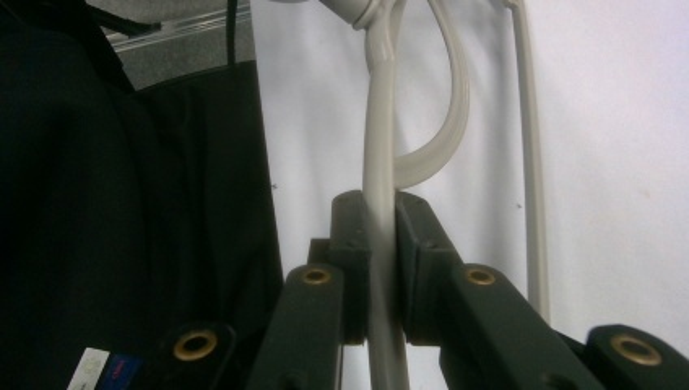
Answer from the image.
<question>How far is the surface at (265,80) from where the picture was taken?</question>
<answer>24.4 cm</answer>
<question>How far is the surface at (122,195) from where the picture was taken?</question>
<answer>23.6 cm</answer>
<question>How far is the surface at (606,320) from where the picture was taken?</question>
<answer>16.3 cm</answer>
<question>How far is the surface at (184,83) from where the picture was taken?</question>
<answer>34.6 cm</answer>
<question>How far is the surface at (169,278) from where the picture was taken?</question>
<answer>24.0 cm</answer>
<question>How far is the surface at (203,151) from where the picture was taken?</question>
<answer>29.8 cm</answer>
